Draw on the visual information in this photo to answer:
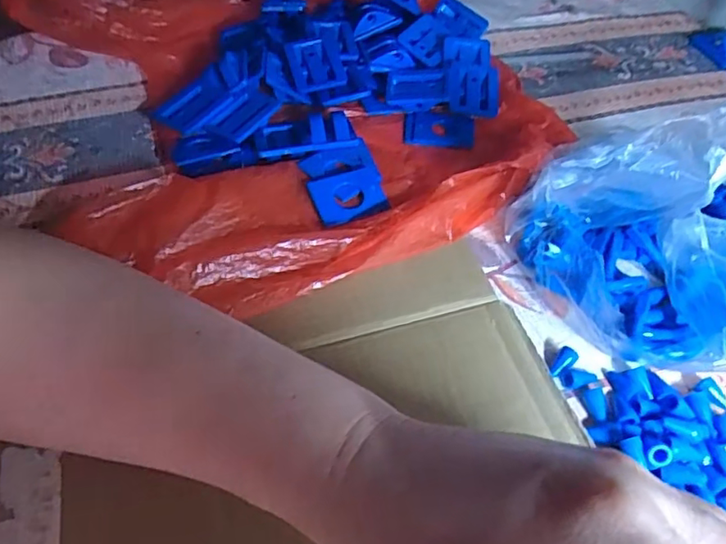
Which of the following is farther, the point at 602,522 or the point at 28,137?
the point at 28,137

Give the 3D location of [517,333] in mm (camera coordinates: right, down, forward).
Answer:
(78, 31, 297)

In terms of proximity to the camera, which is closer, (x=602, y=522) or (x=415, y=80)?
(x=602, y=522)

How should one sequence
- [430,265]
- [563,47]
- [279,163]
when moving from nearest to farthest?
1. [430,265]
2. [279,163]
3. [563,47]

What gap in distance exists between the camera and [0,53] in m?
0.439

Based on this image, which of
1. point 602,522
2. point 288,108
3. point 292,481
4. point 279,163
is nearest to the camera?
point 602,522

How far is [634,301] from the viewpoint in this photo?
30.9 cm

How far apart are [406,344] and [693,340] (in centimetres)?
14.0

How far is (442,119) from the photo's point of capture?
412 mm

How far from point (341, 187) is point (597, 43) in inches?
12.05

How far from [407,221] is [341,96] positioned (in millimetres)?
131

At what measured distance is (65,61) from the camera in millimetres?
443

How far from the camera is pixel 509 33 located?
499 mm

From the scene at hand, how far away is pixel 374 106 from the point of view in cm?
41.6

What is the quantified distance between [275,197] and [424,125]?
0.128 m

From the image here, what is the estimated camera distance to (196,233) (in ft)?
1.002

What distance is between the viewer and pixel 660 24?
0.540 meters

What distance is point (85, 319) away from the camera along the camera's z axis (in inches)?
8.07

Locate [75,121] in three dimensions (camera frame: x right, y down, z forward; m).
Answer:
(-0.193, -0.101, 0.394)

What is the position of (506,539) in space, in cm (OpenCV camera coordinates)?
(3.4, 6.4, 14.0)

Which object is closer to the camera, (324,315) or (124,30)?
(324,315)

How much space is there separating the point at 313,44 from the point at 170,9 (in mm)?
135

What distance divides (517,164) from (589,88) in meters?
0.157
